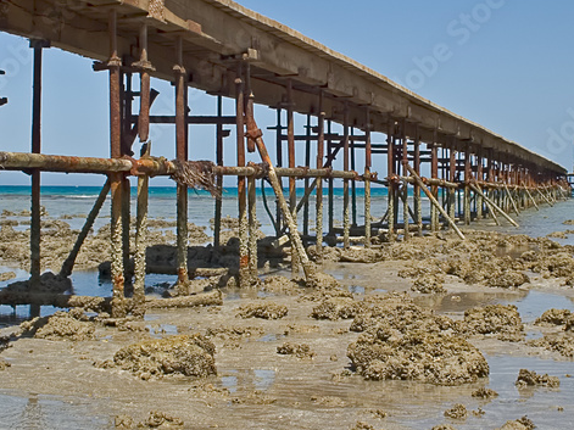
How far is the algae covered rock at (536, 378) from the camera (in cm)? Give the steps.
Edges: (517, 376), (559, 384)
Actual span ≈ 33.9 cm
Apparent span = √((559 − 517)² + (384 − 376)²) = 43 px
Focal length ≈ 850 px
Depth = focal length × actual span ÷ apparent span = 850 × 33.9 ÷ 43 = 670.1 cm
